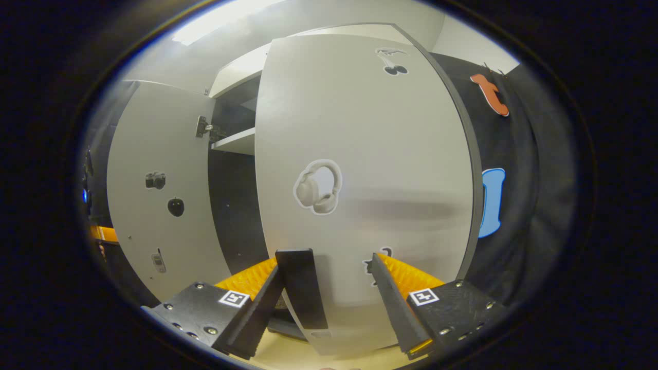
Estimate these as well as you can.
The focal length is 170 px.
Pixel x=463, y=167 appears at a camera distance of 14 cm.
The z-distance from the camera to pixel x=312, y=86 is 16 cm.
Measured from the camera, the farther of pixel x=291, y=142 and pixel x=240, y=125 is pixel x=240, y=125.
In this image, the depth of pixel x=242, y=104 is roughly 38 cm.
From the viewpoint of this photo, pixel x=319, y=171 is 16 cm away.
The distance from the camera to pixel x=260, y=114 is 17 cm.
